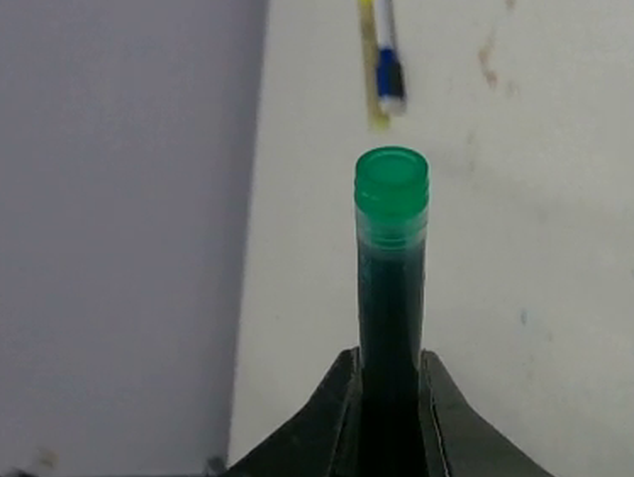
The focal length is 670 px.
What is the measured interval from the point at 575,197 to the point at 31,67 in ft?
1.483

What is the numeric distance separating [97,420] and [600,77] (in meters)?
0.586

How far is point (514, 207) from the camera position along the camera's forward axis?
30.9cm

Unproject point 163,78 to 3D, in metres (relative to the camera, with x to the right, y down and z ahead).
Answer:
(-0.132, -0.139, 0.599)

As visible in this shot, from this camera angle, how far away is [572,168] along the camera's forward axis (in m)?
0.276

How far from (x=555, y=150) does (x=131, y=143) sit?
42.0 cm

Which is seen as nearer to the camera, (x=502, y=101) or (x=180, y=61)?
(x=502, y=101)

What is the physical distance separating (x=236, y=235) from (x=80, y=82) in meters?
0.199

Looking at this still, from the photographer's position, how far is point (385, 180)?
93 millimetres

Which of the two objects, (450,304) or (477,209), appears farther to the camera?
(450,304)

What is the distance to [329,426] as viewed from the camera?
0.315 ft

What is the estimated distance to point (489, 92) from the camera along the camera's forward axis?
322mm

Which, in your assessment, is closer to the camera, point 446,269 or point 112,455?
point 446,269

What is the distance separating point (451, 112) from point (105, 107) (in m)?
0.347

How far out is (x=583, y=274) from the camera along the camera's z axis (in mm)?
271

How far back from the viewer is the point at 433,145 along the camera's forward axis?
0.365m

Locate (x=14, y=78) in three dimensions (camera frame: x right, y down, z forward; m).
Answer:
(-0.236, -0.125, 0.552)

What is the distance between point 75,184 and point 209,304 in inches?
6.91

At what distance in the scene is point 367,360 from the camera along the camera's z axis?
0.116 meters

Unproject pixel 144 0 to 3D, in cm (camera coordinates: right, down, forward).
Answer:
(-14.2, -19.8, 57.3)

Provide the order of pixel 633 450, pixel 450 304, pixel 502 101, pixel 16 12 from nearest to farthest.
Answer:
pixel 633 450, pixel 502 101, pixel 450 304, pixel 16 12

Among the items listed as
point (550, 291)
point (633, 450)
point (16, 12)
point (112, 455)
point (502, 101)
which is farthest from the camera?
point (112, 455)

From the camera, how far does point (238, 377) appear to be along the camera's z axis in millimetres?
661
